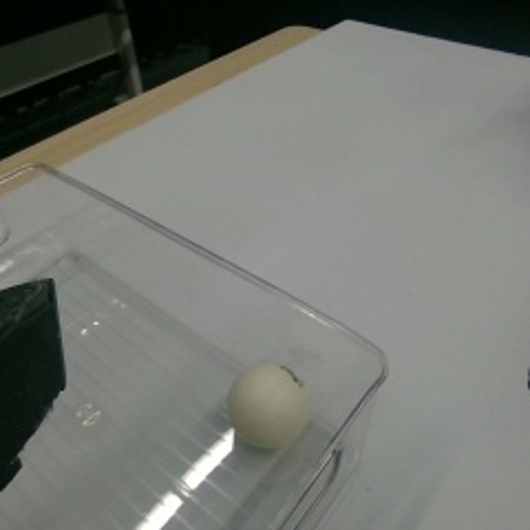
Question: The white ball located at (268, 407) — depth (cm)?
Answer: 21.9

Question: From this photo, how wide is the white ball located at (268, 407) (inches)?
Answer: 1.5

